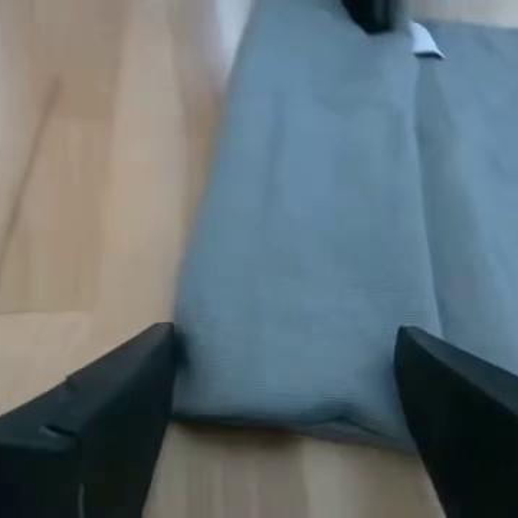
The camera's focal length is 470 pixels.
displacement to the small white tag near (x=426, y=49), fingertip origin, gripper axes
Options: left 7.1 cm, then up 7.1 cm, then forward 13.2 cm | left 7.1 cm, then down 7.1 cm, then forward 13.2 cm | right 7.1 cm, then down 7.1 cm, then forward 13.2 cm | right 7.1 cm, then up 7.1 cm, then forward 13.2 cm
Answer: right 7.1 cm, then up 7.1 cm, then forward 13.2 cm
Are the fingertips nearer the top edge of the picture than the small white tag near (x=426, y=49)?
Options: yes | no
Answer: no
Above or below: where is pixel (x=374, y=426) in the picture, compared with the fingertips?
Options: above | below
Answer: below
